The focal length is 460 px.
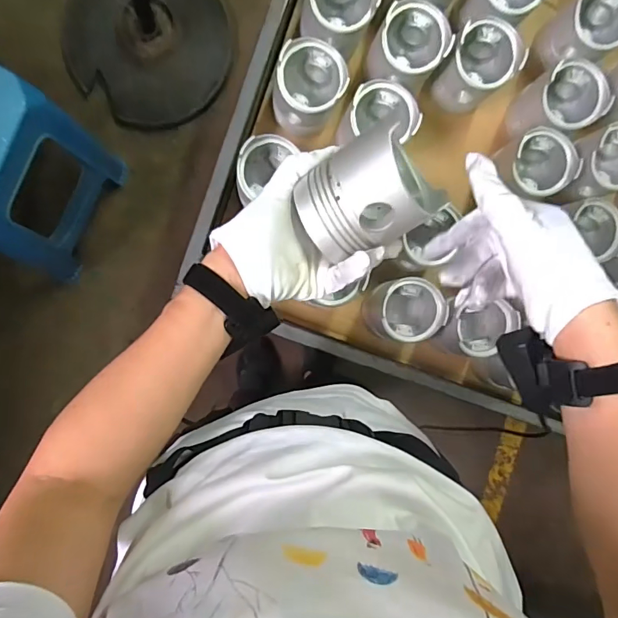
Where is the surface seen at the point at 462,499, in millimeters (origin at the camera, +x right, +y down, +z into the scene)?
(114, 147, 341)

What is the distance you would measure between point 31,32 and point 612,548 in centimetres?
166.5

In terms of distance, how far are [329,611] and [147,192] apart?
1207 mm

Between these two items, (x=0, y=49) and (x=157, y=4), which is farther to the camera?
(x=0, y=49)

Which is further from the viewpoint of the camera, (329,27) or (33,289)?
(33,289)

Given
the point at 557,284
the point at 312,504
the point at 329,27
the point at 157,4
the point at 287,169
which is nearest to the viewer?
the point at 312,504

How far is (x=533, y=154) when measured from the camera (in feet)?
2.25

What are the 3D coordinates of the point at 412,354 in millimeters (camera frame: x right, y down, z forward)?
(150, 76, 698)

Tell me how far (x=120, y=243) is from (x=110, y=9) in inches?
21.49

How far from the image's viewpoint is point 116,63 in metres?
1.18

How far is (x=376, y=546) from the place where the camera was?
234 millimetres

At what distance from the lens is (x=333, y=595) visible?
0.20 metres

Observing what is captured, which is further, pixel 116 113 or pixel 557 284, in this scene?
pixel 116 113

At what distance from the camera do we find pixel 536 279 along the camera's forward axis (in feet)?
1.19

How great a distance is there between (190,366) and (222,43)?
1.11 meters

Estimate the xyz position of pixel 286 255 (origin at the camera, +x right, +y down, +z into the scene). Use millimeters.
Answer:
(-22, -40, 386)

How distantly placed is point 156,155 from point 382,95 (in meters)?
0.78

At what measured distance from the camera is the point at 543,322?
36.8 cm

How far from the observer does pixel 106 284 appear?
4.065ft

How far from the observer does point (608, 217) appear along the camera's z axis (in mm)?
674

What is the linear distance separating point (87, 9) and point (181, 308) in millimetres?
1184

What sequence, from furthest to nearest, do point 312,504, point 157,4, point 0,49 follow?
1. point 0,49
2. point 157,4
3. point 312,504

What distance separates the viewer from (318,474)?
305 millimetres
